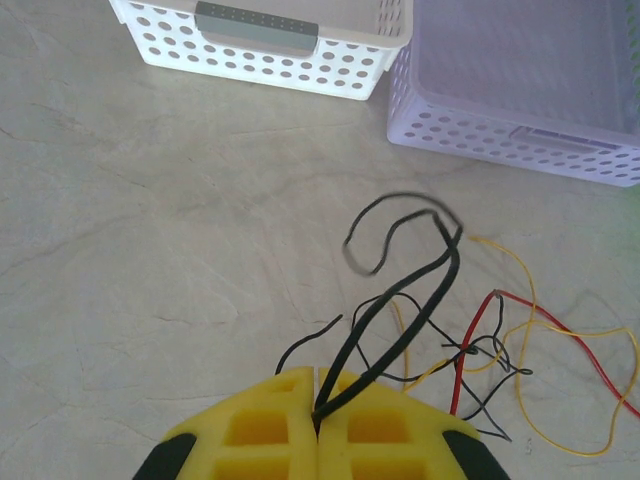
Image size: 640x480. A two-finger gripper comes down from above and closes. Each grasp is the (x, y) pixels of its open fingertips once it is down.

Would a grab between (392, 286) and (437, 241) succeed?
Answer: No

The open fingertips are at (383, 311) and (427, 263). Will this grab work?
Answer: No

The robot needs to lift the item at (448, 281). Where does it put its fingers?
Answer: [[418, 265], [460, 312]]

